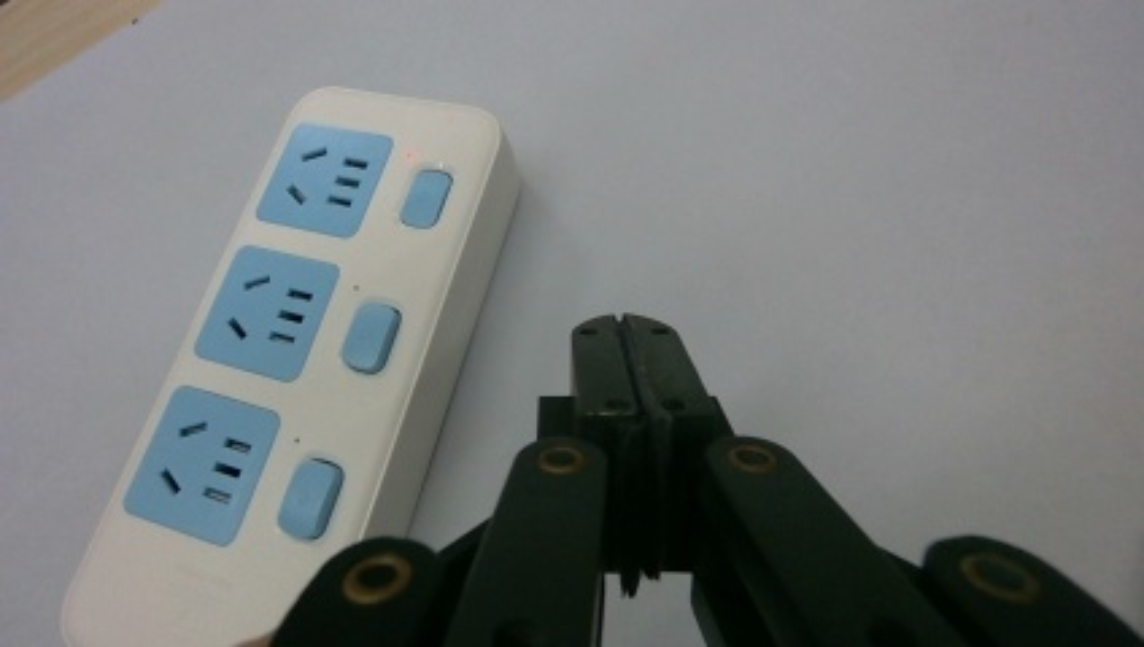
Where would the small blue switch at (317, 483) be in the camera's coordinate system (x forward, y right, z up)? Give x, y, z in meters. (0.141, -0.062, -0.039)
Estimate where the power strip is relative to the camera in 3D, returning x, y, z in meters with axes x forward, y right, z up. (0.146, -0.073, -0.035)
